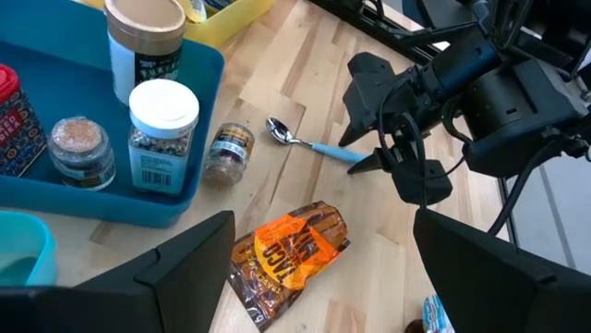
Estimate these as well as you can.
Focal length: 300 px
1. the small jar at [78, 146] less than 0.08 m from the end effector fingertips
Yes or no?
No.
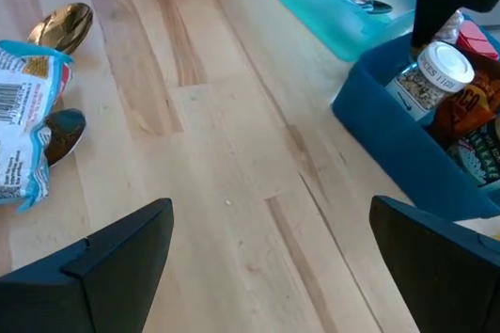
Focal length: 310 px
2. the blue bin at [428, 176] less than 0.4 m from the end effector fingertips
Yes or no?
Yes.
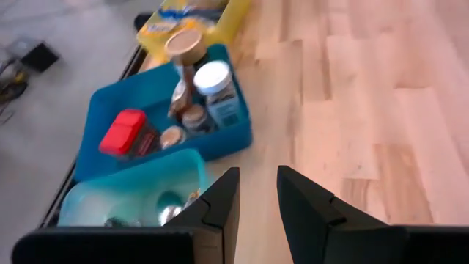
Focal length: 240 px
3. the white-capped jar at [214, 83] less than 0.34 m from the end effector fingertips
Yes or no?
Yes.
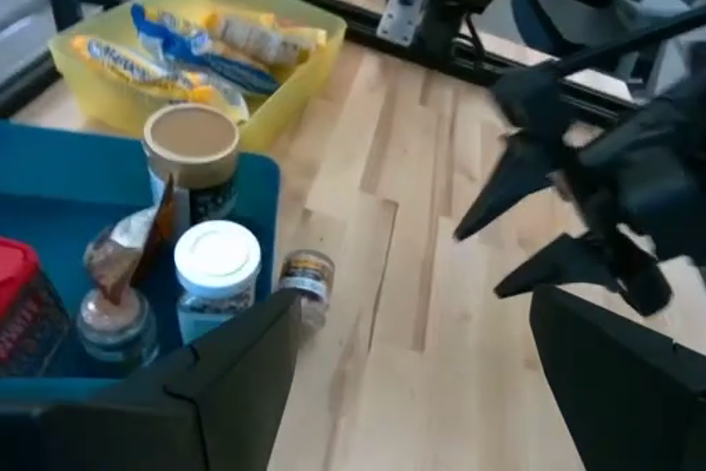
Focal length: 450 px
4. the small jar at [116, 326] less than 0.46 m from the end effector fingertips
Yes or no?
Yes.
